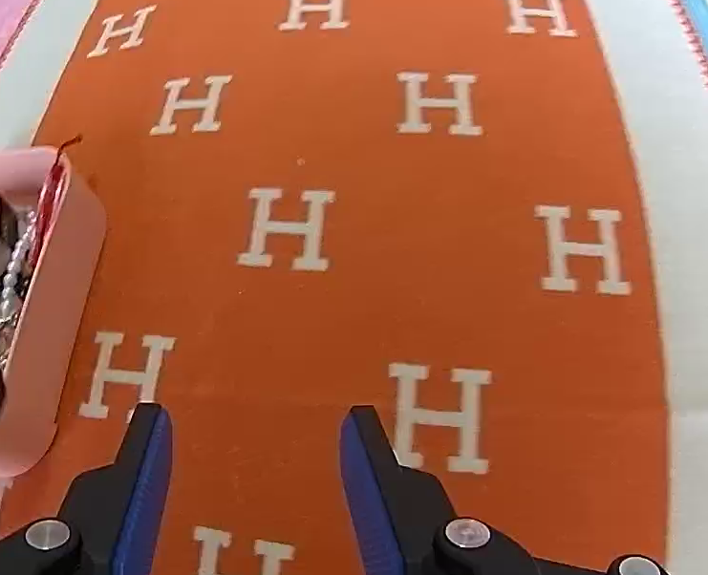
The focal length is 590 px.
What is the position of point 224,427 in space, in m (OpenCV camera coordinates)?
(-0.059, 0.065, 0.260)

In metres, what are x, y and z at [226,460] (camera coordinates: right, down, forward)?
(-0.056, 0.079, 0.254)

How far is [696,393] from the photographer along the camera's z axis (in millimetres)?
240

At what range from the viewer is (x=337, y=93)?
1.104ft

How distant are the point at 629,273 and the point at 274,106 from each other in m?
0.22

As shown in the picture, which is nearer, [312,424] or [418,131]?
[312,424]

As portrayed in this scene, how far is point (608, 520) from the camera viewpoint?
8.81 inches

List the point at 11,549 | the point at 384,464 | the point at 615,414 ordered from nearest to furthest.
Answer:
the point at 11,549
the point at 384,464
the point at 615,414

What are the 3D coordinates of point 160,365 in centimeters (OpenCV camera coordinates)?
(-9.5, 3.9, 27.7)

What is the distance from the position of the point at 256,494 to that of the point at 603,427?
15.7cm

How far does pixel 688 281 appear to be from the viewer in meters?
0.26

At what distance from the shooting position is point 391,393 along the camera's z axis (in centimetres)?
25.9

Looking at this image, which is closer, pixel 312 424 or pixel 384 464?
pixel 384 464

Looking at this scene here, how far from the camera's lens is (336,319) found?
0.909 ft

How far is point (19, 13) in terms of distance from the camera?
2.184 feet

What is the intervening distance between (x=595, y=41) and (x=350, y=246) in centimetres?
21.7

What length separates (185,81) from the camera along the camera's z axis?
0.36 m

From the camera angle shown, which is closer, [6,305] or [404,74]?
[6,305]

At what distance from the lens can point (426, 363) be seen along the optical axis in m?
0.26

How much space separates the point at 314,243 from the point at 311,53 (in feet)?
0.46

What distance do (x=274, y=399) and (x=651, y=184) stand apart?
0.745 ft

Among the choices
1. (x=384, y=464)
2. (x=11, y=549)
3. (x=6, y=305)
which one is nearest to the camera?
(x=11, y=549)

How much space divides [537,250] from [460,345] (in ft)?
0.20
